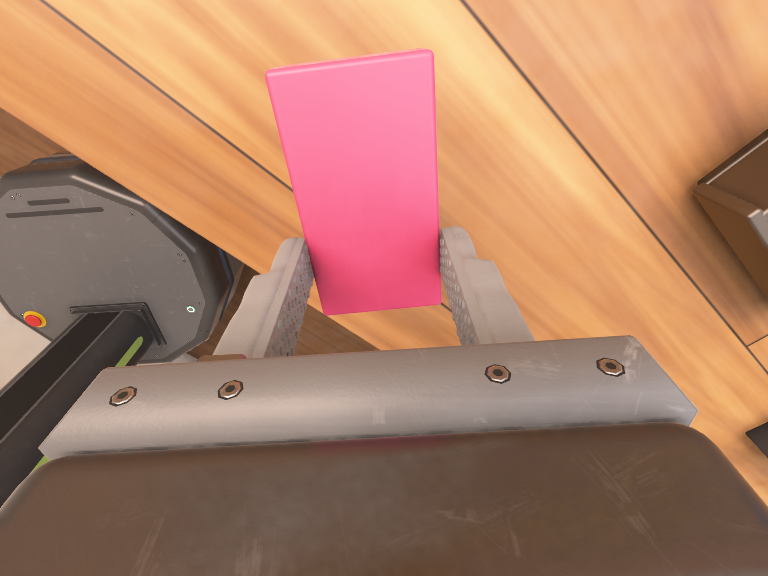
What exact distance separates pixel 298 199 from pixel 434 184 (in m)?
0.052

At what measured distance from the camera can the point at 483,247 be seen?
0.896 feet

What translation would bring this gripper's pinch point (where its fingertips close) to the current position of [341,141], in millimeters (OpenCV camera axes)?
(-11, -36, -30)

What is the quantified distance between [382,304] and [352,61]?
0.095 m

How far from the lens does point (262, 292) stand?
12.3cm

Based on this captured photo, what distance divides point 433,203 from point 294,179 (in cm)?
5.3

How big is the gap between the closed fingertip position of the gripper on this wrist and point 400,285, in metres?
0.018

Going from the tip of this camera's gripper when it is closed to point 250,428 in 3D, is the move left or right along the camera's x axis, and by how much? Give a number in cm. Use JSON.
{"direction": "left", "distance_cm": 1.9}

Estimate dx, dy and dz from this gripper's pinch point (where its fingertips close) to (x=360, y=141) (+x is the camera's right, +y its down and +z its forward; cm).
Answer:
(-0.4, -3.6, -3.0)

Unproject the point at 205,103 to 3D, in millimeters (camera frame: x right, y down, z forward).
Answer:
(-103, -106, 219)

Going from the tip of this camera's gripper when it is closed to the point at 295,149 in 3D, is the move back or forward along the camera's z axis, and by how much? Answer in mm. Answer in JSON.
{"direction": "back", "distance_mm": 29}

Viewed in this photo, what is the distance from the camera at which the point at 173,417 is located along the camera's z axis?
0.068 meters

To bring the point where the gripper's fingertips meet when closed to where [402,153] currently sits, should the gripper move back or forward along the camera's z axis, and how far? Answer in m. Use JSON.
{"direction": "back", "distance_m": 0.028}

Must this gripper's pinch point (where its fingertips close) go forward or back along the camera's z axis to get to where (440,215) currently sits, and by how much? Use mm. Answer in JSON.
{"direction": "forward", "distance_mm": 96}

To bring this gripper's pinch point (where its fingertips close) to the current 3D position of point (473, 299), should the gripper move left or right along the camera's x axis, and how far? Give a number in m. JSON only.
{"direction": "right", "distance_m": 0.031}

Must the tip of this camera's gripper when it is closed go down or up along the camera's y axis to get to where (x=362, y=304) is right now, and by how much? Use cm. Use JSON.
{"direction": "down", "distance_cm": 2.2}

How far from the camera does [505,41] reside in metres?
0.204

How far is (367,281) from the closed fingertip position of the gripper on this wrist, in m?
0.013

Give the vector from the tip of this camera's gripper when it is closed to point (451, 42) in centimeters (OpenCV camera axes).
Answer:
(4.0, -11.7, 4.1)

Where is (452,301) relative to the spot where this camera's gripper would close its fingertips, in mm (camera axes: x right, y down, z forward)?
(28, 20, -27)
